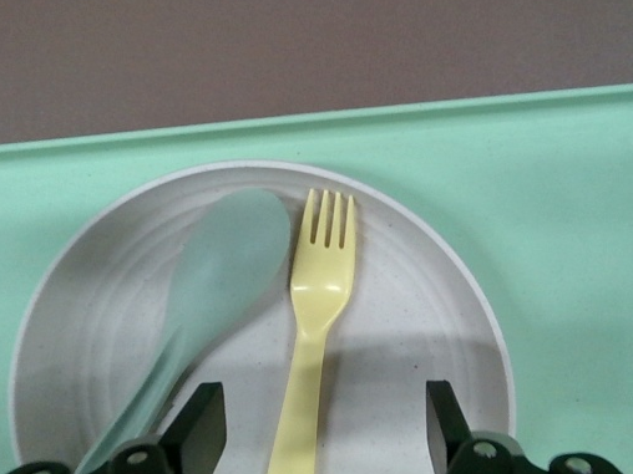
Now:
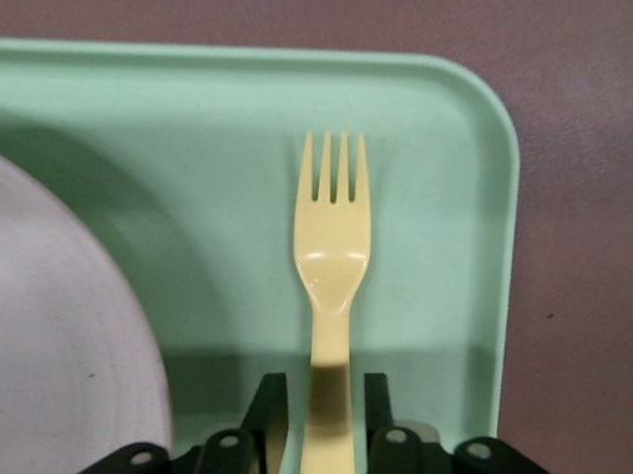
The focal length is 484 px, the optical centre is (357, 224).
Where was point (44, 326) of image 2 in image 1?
[381, 328]
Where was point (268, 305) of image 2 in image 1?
[556, 296]
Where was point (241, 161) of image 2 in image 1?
[526, 182]
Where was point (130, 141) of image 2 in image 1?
[441, 177]
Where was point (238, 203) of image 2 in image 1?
[527, 216]
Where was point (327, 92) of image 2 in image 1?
[589, 122]
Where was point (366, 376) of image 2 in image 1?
on the gripper
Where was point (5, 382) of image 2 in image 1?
[353, 376]
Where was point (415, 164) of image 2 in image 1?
out of view
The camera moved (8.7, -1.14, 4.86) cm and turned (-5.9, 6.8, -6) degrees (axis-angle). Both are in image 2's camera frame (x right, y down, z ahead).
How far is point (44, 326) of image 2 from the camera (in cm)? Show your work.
Same point in image 1: (381, 328)
Lens distortion: small
Corrected for the turn = (381, 328) rotated by (5.9, -6.8, 6) degrees = (315, 276)
Parallax in x = 315 - 44 = 271 px
Pixels from centre = 315 - 357 = -42 px
Depth = (focal length · move right - pixels from centre · move ahead) / parallax = (484 · 8.7 - (-42) · 4.86) / 271 = (4210.8 - (-204.12)) / 271 = 4414.92 / 271 = 16.3 cm
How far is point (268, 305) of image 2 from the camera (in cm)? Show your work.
Same point in image 1: (556, 296)
Lens distortion: small
Corrected for the turn = (556, 296) rotated by (5.9, -6.8, 6) degrees = (484, 260)
Parallax in x = 484 - 268 = 216 px
Pixels from centre = 484 - 357 = 127 px
Depth = (focal length · move right - pixels from centre · move ahead) / parallax = (484 · 8.7 - 127 · 4.86) / 216 = (4210.8 - 617.22) / 216 = 3593.58 / 216 = 16.6 cm
